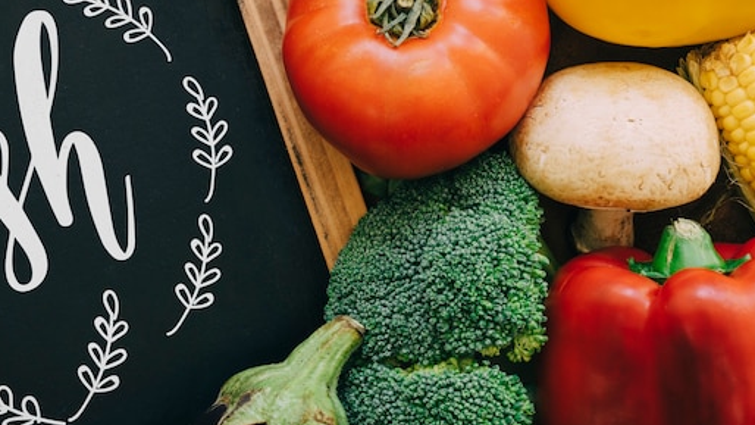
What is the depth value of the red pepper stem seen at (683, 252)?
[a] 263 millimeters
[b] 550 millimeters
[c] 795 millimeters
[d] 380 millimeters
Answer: d
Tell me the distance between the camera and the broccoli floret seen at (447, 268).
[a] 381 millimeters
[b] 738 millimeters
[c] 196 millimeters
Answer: a
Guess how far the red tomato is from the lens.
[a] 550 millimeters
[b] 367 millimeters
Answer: b
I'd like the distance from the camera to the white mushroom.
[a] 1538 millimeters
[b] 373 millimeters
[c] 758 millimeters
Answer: b
